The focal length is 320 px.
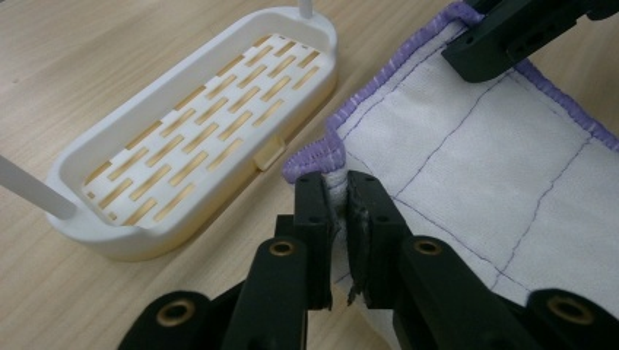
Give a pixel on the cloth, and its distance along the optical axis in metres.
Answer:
[473,168], 0.109 metres

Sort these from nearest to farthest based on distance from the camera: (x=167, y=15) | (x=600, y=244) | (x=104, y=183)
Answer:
(x=600, y=244)
(x=104, y=183)
(x=167, y=15)

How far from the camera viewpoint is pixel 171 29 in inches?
9.03

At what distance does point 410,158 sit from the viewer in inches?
4.39

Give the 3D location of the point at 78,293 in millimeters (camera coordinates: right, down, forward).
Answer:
(-98, 50, 133)

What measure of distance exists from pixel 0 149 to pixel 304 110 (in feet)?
0.569

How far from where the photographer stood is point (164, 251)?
0.137 metres

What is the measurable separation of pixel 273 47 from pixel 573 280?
17.8 centimetres

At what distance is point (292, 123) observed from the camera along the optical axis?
16.6 centimetres

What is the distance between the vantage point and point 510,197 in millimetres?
103

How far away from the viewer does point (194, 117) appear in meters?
0.166

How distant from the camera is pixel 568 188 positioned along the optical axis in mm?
104

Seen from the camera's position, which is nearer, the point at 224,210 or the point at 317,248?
the point at 317,248

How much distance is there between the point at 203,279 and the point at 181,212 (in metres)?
0.030

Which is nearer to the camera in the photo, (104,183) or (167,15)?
(104,183)

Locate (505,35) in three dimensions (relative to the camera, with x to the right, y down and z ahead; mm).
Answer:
(71, -51, 114)

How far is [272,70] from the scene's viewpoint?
7.12 inches

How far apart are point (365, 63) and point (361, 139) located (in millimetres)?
101
